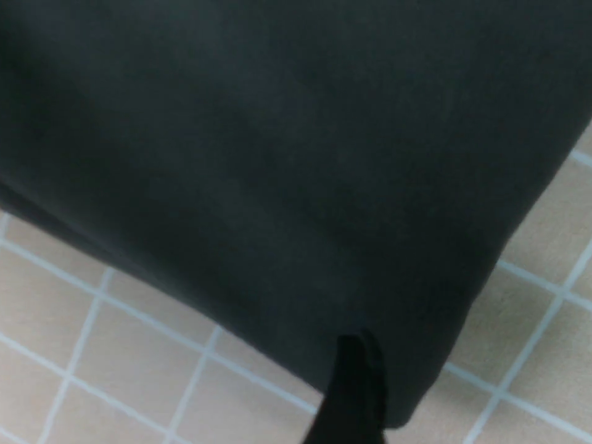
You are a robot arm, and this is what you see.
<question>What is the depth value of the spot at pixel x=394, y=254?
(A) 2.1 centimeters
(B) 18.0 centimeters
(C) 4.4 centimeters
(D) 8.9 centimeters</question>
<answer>(B)</answer>
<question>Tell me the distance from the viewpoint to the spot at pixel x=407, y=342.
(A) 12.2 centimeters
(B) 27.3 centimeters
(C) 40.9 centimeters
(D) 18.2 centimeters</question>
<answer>(D)</answer>
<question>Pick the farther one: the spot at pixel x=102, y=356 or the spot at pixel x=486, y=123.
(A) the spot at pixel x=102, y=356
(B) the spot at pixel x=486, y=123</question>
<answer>(A)</answer>
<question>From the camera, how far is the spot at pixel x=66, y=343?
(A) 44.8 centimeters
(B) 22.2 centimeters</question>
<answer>(B)</answer>
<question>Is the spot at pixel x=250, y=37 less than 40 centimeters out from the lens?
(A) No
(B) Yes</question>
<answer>(B)</answer>
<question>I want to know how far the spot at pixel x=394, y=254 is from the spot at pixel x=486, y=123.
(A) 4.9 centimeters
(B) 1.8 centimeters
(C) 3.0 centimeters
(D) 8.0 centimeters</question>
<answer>(A)</answer>
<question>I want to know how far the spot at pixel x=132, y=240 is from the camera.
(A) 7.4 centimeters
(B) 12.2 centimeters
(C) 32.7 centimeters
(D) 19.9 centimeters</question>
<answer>(D)</answer>
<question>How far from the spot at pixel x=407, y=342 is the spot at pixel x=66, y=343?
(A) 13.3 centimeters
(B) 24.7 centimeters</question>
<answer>(A)</answer>
